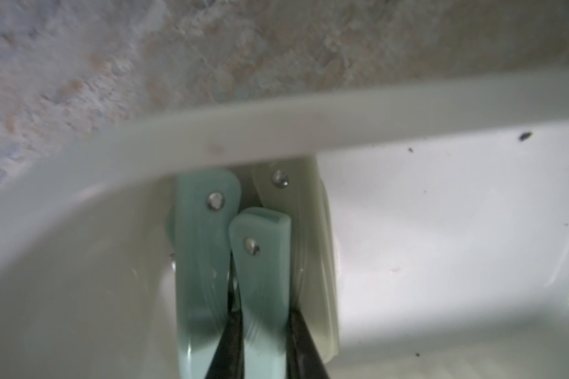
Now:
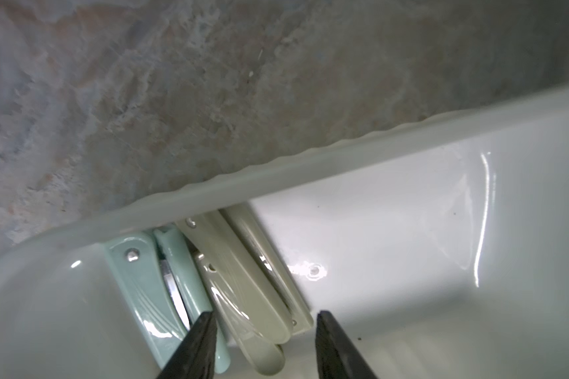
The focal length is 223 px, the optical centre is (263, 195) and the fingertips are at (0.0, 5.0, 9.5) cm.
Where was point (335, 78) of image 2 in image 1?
[494, 21]
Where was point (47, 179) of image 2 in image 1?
[74, 88]
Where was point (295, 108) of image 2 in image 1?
[433, 54]
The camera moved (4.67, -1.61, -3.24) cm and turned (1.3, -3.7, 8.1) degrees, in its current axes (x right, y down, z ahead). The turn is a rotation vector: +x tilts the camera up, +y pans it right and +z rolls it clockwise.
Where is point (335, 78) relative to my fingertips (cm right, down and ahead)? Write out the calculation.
Same point in image 1: (494, 21)
Lens distortion: small
Corrected for the turn = (494, 21) rotated by (-1.3, 3.7, -8.1) degrees = (492, -16)
Shift in x = 492 − 335 = 157 px
Pixels from centre = 492 − 263 = 229 px
Depth = (focal length × move right − pixels from centre × move ahead) / shift = (223 × 4.67 − 229 × (-3.24)) / 157 = (1041.41 − (-741.96)) / 157 = 1783.37 / 157 = 11.4 cm
Right of the camera ≈ 3.6 cm
Down from the camera ≈ -5.6 cm
From the fingertips = (right, down, depth) − fingertips = (3.6, -5.6, 11.4) − (0.0, 5.0, 9.5) = (3.6, -10.6, 1.9) cm
Is that point where the fingertips would close? no
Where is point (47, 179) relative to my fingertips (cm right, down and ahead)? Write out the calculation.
Same point in image 1: (74, 88)
Lens distortion: small
Corrected for the turn = (74, 88) rotated by (-1.3, 3.7, -8.1) degrees = (87, 124)
Shift in y = 124 − 179 = -55 px
Pixels from centre = 124 − 195 = -71 px
Depth = (focal length × move down − pixels from centre × move ahead) / shift = (223 × (-1.61) − (-71) × (-3.24)) / (-55) = (-359.03 − 230.04) / (-55) = -589.07 / (-55) = 10.7 cm
Right of the camera = (x − centre x) × depth / focal length = (47 − 263) × 10.7 / 223 = -10.4 cm
Down from the camera = (y − centre y) × depth / focal length = (179 − 195) × 10.7 / 223 = -0.8 cm
From the fingertips = (right, down, depth) − fingertips = (-10.4, -0.8, 10.7) − (0.0, 5.0, 9.5) = (-10.4, -5.8, 1.2) cm
Is that point where the fingertips would close? no
